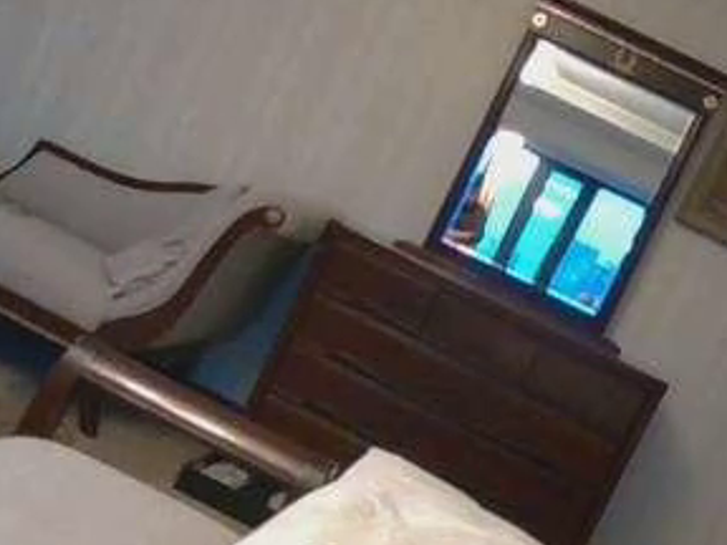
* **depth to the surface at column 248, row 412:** 3.111 meters.
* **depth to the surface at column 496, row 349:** 2.949 meters.
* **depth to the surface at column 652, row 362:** 3.316 meters.
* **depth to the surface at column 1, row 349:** 3.320 meters.
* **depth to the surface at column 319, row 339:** 3.069 meters.
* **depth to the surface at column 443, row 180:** 3.464 meters.
